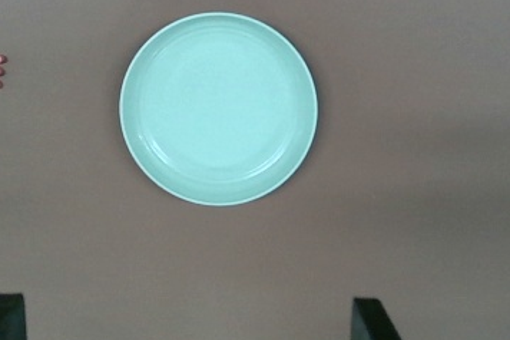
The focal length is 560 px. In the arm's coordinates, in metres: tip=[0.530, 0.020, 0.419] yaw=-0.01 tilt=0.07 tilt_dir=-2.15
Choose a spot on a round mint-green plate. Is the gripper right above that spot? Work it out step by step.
Round mint-green plate: pixel (218, 109)
Going straight down, the gripper lands at: (231, 94)
Error right in the picture ~ -0.013 m
Error up in the picture ~ -0.016 m
Picture right, in the arm's axes = (cos(yaw), sin(yaw)) = (cos(-0.01), sin(-0.01)) = (1.000, -0.010)
Picture up, in the arm's axes = (-sin(yaw), cos(yaw)) = (0.010, 1.000)
Move = error right * picture right + error up * picture up = -0.013 * (1.000, -0.010) + (-0.016) * (0.010, 1.000) = (-0.013, -0.016) m
New position = tip + move = (0.530, 0.020) + (-0.013, -0.016) = (0.517, 0.004) m
Length of the move = sqrt((-0.013)**2 + (-0.016)**2) = 0.021 m
Lined up (within 0.02 m)? 0.021 >= 0.02, so no
